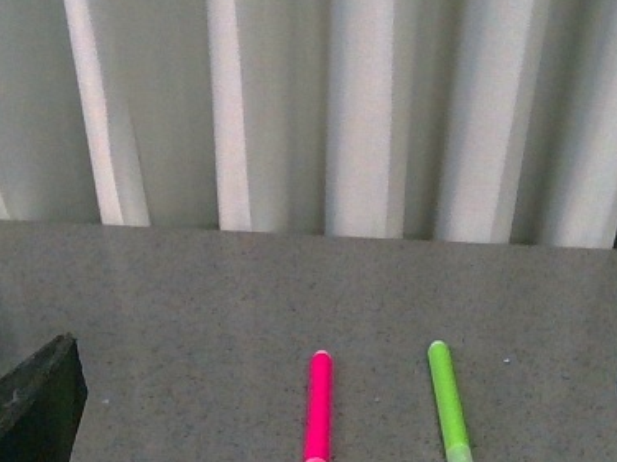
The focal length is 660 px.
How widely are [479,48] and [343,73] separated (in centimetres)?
11.9

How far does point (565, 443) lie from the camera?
1.419 feet

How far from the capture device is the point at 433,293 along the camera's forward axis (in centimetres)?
58.3

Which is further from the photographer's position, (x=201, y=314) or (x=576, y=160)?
(x=576, y=160)

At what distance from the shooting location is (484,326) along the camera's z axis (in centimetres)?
54.0

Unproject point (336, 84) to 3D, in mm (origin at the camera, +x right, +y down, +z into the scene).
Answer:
(25, -132, 590)

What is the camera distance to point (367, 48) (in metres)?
0.560

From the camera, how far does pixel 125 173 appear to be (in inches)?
25.27

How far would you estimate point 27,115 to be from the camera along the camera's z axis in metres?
0.635

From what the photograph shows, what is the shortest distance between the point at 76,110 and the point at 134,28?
13.4 centimetres

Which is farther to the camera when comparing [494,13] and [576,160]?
[576,160]

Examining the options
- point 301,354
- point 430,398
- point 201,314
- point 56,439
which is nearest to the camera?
point 56,439

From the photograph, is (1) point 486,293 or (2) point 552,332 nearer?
(2) point 552,332

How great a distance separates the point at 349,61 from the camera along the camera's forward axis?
1.875 ft

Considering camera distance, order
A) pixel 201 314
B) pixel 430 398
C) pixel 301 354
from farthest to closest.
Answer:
pixel 201 314 > pixel 301 354 > pixel 430 398

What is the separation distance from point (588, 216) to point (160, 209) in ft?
1.399

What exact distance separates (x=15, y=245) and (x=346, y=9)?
38.9 centimetres

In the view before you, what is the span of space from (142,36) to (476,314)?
0.382 meters

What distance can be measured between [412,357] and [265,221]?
0.236 meters

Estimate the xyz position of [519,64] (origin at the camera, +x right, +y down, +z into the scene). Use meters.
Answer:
(0.177, -0.140, 0.551)

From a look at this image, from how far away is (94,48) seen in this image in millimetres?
557

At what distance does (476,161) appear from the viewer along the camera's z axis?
23.98 inches

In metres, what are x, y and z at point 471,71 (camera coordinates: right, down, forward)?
(0.142, -0.140, 0.574)
